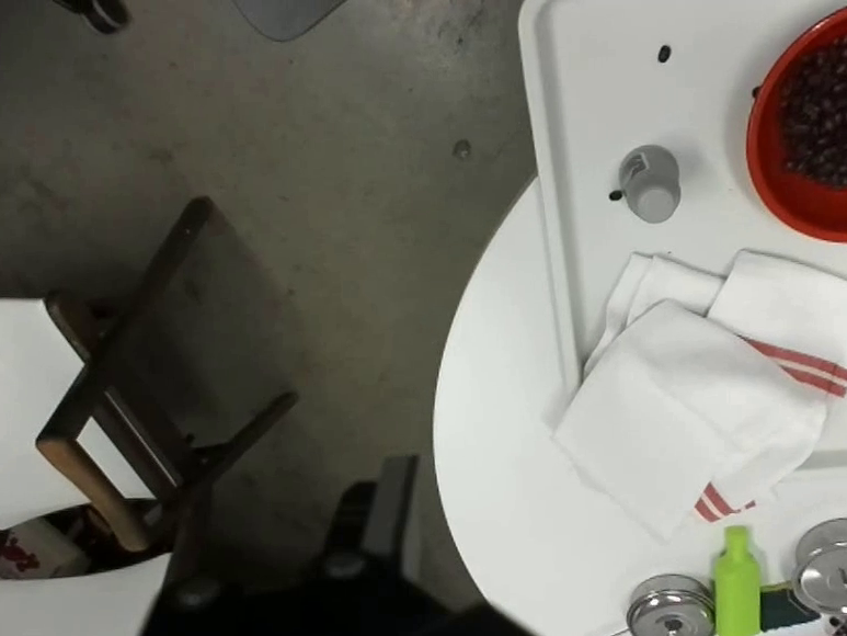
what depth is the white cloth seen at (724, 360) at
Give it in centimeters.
64.3
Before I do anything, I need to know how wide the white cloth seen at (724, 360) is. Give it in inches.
8.0
